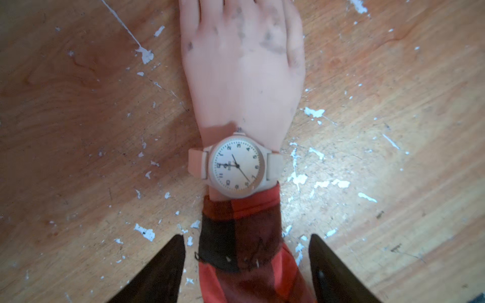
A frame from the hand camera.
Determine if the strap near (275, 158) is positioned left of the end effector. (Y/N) N
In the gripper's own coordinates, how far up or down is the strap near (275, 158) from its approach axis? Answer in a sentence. The up/down move of the end effector in its own frame that lines it up with the strap near (275, 158) is 3.5 cm up.
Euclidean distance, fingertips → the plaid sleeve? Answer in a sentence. The Euclidean distance from the gripper fingertips to the plaid sleeve is 2.1 cm.
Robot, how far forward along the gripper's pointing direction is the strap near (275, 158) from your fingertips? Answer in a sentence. Along the tool axis, the strap near (275, 158) sits beyond the tool tip by 2.7 cm.
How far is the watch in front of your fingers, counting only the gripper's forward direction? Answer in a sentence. Measured along the approach axis, the fingertips are short of the watch by 2.0 cm.
